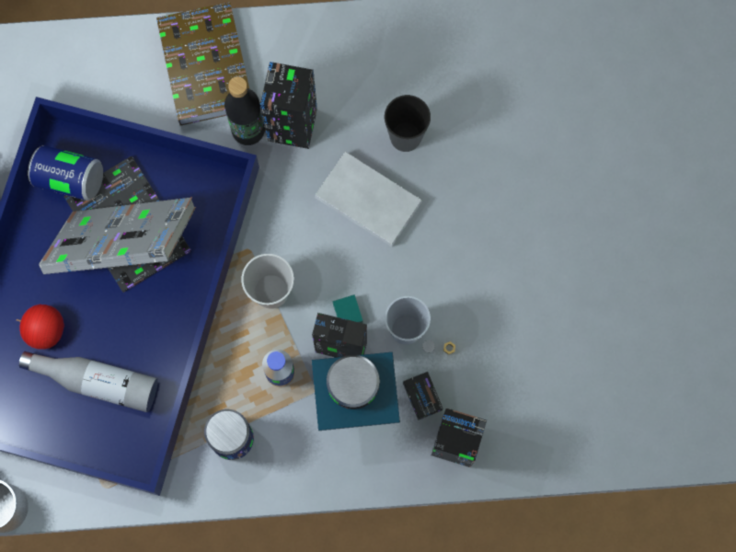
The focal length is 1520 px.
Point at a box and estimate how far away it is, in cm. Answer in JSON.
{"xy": [339, 336], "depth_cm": 244.6}
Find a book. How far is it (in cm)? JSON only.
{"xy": [201, 60], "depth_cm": 269.9}
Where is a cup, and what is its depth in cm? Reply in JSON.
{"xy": [268, 280], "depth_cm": 264.1}
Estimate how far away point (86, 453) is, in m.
2.58
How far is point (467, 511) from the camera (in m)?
3.41
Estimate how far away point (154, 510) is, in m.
2.56
